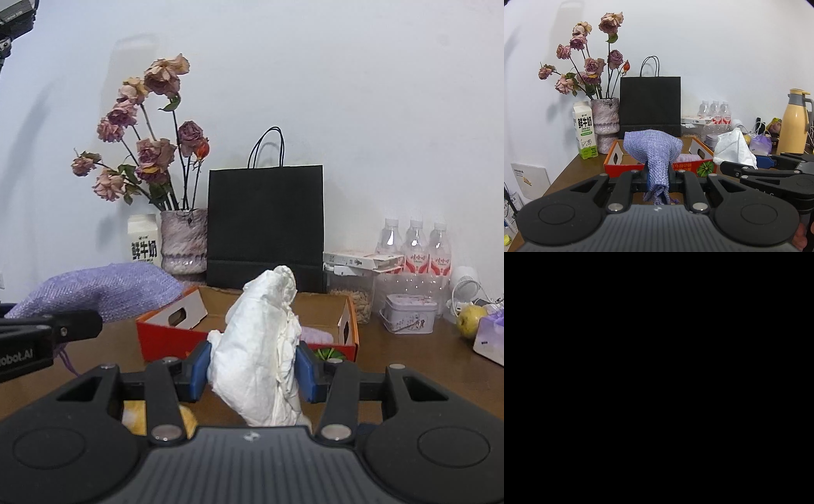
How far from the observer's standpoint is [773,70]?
0.71 meters

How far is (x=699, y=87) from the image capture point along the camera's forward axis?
27.50 inches

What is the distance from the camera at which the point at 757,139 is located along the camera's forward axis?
1.750 feet

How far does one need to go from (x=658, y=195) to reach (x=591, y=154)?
544mm

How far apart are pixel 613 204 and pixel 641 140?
0.328ft

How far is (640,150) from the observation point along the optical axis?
14.9 cm

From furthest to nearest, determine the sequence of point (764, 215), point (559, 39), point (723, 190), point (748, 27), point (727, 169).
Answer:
point (748, 27) → point (559, 39) → point (727, 169) → point (723, 190) → point (764, 215)

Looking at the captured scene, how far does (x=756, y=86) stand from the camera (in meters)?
0.73

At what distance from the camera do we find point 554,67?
0.45 meters

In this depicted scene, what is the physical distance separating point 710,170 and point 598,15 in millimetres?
886

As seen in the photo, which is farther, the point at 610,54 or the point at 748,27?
the point at 748,27

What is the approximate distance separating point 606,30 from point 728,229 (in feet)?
1.61

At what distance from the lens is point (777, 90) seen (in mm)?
748

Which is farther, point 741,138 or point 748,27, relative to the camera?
point 748,27

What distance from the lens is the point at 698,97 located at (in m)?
0.71

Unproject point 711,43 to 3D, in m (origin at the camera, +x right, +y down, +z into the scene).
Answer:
(0.288, -0.464, 0.645)

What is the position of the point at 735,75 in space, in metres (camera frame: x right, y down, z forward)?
(0.439, -0.306, 0.699)

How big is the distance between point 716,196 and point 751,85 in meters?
0.90

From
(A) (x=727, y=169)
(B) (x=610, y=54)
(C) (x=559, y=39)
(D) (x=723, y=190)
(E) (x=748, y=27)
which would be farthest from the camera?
(E) (x=748, y=27)

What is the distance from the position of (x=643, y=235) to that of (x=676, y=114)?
1.858 ft

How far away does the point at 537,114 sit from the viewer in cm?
62.5

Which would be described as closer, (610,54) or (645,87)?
(610,54)

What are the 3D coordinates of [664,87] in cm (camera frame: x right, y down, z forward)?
(2.3, -16.8, 57.0)
